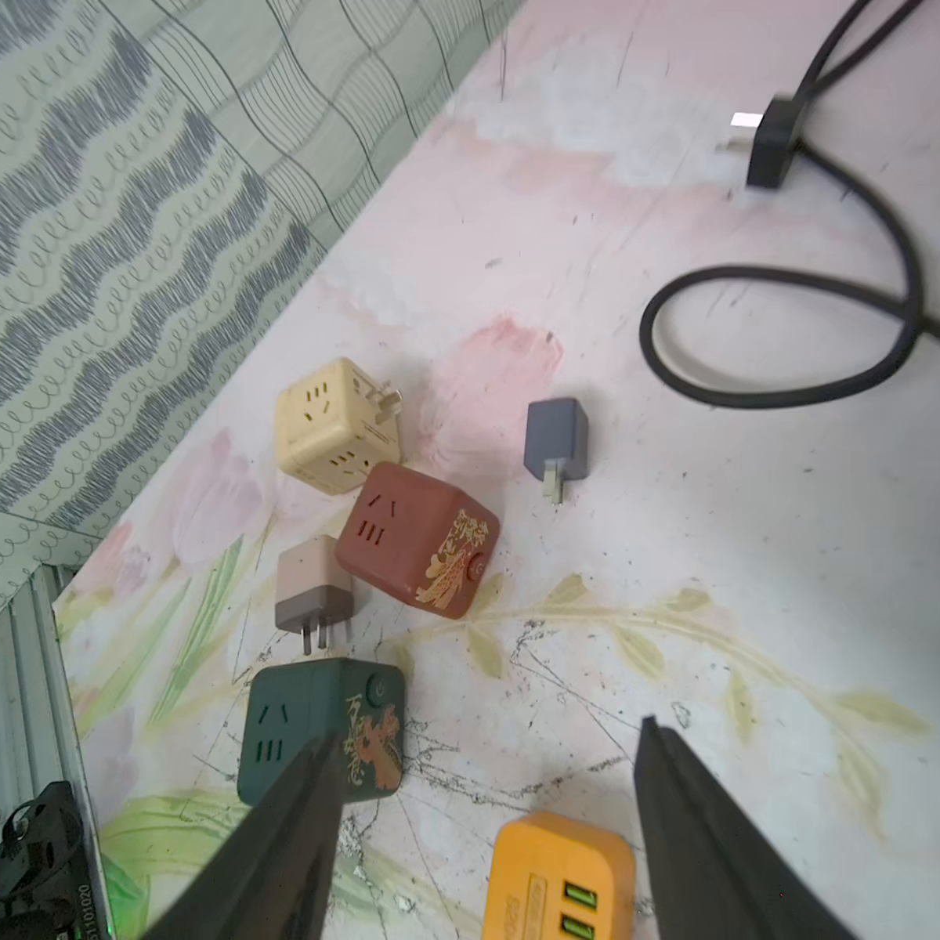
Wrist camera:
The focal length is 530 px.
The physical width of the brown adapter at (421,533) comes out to 7 cm.
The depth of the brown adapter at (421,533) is 25 cm.
